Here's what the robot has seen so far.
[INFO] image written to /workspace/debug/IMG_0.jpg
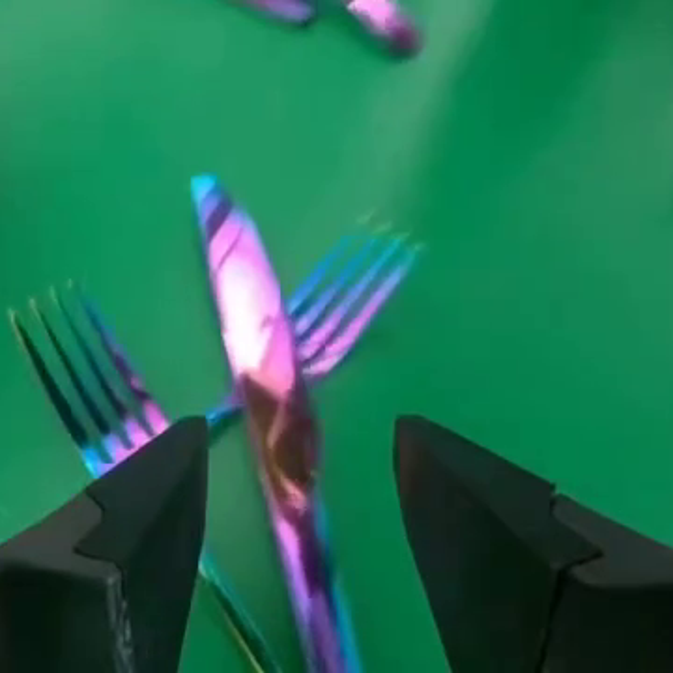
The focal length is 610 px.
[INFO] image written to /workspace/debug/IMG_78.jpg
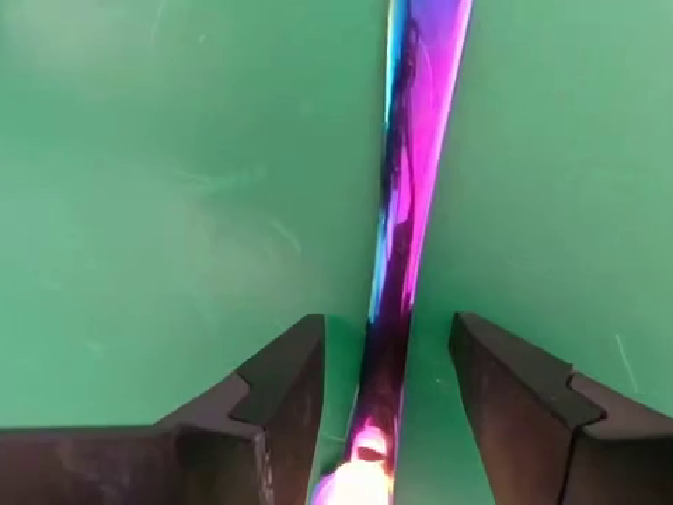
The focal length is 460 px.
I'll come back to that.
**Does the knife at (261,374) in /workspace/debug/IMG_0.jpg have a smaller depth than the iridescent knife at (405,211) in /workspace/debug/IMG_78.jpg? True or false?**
False

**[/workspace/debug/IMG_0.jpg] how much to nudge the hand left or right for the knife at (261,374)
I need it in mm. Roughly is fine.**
9 to the left

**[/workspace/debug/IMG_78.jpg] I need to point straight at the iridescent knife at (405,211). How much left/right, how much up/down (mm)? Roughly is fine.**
1 to the right / 30 up

